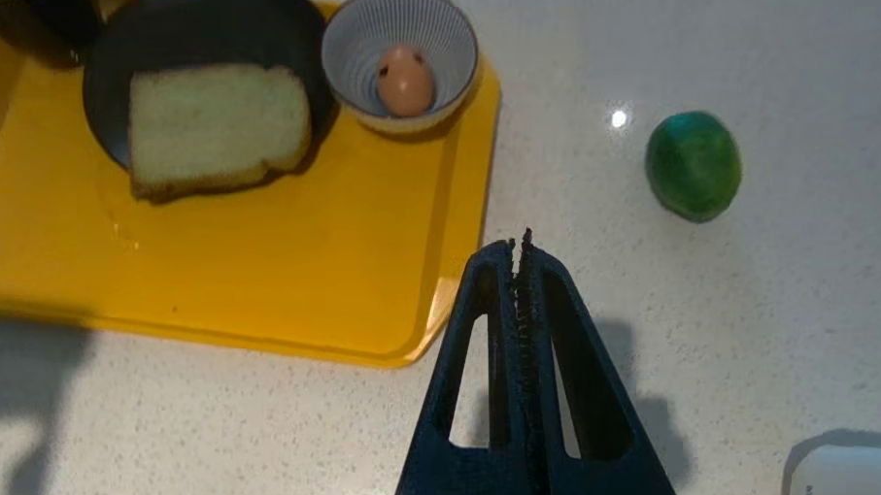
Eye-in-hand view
Q: Right or left: which way would the lime need to move to be horizontally centred in the frame?
A: left
Q: Would the robot find the lime too wide for its fingers, which open to 100 mm? (yes/no)
A: no
